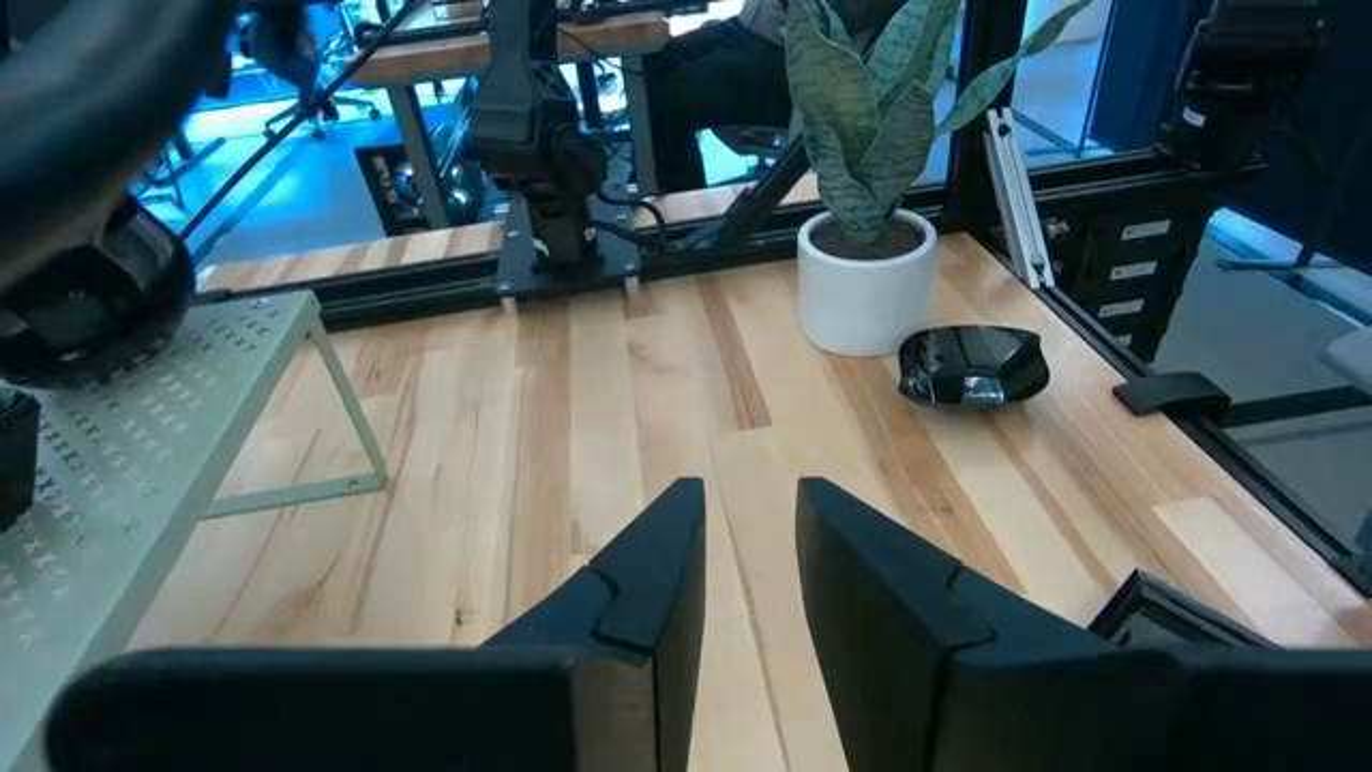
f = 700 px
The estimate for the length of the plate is 3 in.
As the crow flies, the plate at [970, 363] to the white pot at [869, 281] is 3 in.
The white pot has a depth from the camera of 18 in.
